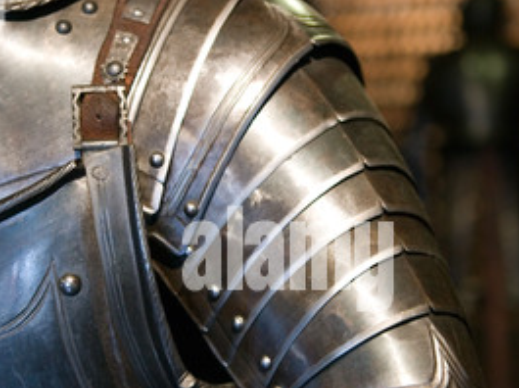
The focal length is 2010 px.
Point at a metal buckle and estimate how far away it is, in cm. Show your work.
Pixel: (100, 116)
Edges: (98, 147), (100, 87)
Size in pixels = sqrt((100 - 98)^2 + (147 - 87)^2) = 60 px
Real size: about 4.0 cm
Depth = focal length * real size / size in pixels = 2010 * 4.0 / 60 = 134.0 cm
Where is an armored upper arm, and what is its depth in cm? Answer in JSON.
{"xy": [300, 236], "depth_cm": 133.4}
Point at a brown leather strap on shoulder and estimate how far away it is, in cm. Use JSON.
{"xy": [126, 48], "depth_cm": 136.5}
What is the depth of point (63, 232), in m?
1.348
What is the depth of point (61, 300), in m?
1.356
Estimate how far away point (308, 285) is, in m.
1.329
